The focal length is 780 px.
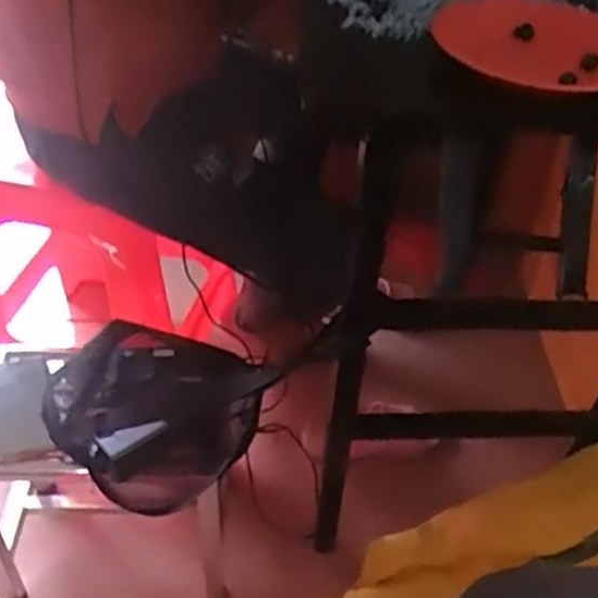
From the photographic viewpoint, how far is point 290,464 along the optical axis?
1297 millimetres

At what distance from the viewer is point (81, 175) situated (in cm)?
113.5

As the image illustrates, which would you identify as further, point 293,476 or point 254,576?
point 293,476

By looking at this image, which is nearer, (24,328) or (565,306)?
(565,306)

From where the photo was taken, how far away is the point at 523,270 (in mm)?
947

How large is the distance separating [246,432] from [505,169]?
0.414 meters

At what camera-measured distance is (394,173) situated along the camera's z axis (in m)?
0.806

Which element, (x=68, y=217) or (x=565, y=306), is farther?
(x=68, y=217)

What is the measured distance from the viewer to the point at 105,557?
1.167 metres

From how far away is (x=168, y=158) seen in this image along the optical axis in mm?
1180

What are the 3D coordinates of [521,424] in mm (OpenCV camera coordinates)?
(301, 169, 1023)

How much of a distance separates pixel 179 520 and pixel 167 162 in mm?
535

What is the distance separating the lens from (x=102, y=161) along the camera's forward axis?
3.620 feet

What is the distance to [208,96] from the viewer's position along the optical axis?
119.1cm

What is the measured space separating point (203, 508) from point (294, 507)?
0.156 metres

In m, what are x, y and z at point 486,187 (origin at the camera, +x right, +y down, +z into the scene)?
(0.199, -0.117, 0.833)

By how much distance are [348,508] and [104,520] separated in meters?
0.386

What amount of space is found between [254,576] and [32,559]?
32.8cm

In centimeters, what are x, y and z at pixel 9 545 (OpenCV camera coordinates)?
(-40.4, 34.4, 108.4)

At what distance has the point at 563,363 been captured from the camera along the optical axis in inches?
56.13

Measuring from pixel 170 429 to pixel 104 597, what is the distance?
0.447 metres

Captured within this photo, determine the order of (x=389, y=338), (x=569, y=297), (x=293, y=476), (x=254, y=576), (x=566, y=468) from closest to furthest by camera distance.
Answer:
(x=569, y=297), (x=566, y=468), (x=254, y=576), (x=293, y=476), (x=389, y=338)

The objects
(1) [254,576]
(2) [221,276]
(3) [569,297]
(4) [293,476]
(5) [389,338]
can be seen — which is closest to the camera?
(3) [569,297]
